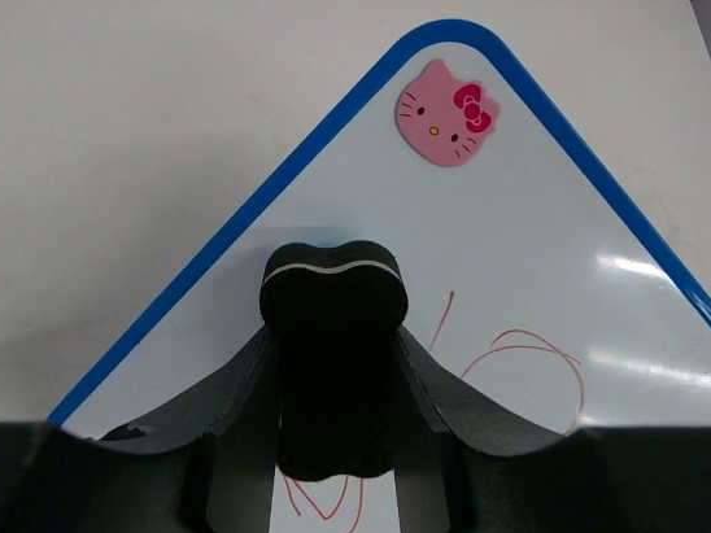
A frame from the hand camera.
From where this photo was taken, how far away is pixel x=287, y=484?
approximately 196 mm

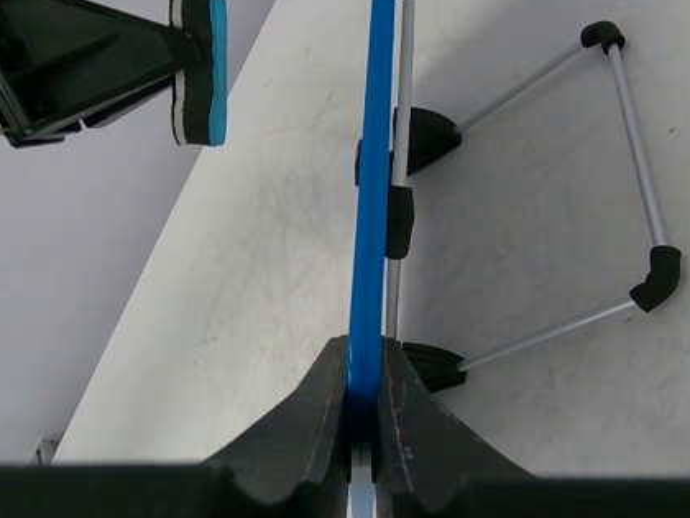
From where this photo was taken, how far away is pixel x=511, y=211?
approximately 320 mm

